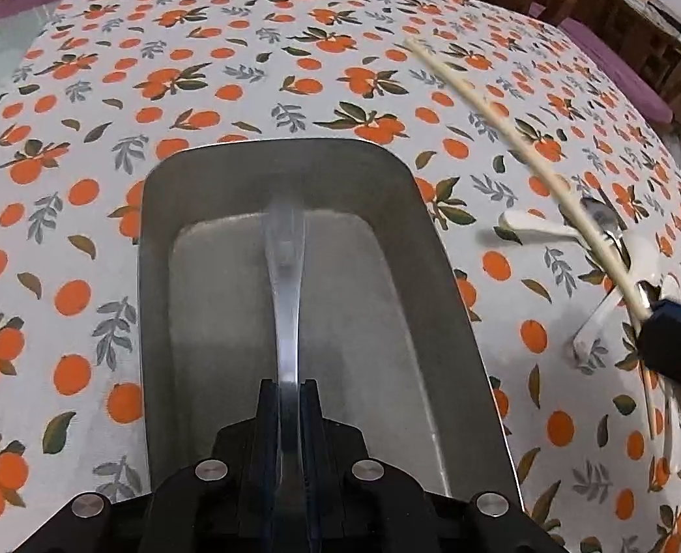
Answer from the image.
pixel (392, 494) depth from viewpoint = 0.071 meters.
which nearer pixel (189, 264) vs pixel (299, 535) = Pixel (299, 535).
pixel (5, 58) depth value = 0.275 meters.
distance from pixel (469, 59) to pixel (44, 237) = 0.433 meters.
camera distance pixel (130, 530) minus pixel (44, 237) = -0.127 meters.
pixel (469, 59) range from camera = 0.384 meters.
